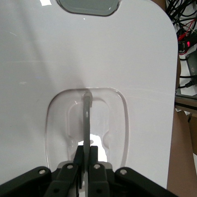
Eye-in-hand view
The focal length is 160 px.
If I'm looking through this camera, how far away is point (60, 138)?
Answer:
Around 171 millimeters
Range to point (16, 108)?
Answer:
Around 154 millimeters
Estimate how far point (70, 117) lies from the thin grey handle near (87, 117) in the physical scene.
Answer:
Around 22 millimeters
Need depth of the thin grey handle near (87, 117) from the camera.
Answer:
Around 159 millimeters
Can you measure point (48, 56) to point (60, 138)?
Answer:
Around 86 millimeters
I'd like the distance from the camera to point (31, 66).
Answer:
Around 153 millimeters
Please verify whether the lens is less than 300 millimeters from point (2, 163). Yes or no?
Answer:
Yes
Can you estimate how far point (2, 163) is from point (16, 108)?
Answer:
Around 56 millimeters
